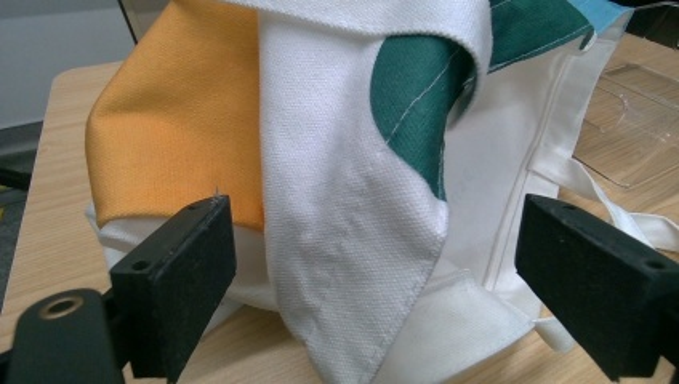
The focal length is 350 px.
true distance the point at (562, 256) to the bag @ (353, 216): 5.1 cm.
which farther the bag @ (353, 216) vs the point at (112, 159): The point at (112, 159).
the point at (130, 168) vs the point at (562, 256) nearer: The point at (562, 256).
